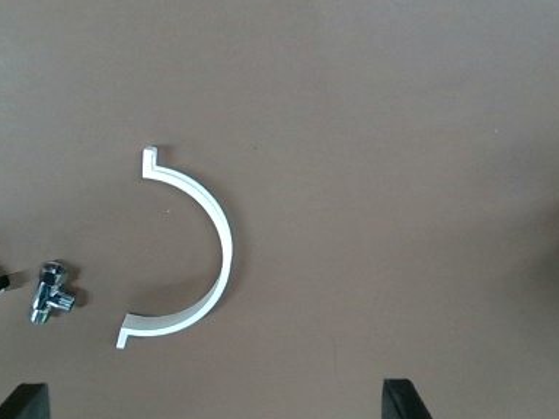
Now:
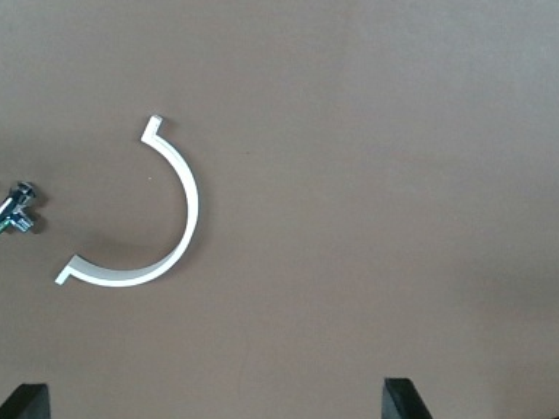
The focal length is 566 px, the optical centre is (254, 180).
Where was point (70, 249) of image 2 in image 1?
[120, 310]
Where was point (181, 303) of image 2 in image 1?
[248, 322]
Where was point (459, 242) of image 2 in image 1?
[510, 154]
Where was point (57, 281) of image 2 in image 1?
[119, 346]
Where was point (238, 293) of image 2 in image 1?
[301, 291]
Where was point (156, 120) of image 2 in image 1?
[150, 151]
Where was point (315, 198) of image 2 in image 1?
[341, 167]
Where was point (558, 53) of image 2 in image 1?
out of view
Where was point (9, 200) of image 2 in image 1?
[42, 284]
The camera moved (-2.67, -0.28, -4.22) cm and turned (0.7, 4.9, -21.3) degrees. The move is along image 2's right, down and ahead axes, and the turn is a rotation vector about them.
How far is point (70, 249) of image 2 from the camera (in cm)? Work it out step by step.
Same point in image 1: (120, 310)
Lens distortion: small
Without the rotation = (120, 310) rotated by (-0.7, -4.9, 21.3) degrees = (27, 252)
Disparity in x = 27 − 70 = -43 px
Pixels from centre = 27 − 254 = -227 px
Depth = (focal length × move right − pixels from centre × move ahead) / disparity = (566 × (-2.67) − (-227) × (-4.22)) / (-43) = (-1511.22 − 957.94) / (-43) = -2469.16 / (-43) = 57.4 cm
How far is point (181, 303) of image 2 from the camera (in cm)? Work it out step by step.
Same point in image 1: (248, 322)
Lens distortion: small
Without the rotation = (248, 322) rotated by (-0.7, -4.9, 21.3) degrees = (147, 309)
Disparity in x = 147 − 181 = -34 px
Pixels from centre = 147 − 254 = -107 px
Depth = (focal length × move right − pixels from centre × move ahead) / disparity = (566 × (-2.67) − (-107) × (-4.22)) / (-34) = (-1511.22 − 451.54) / (-34) = -1962.76 / (-34) = 57.7 cm
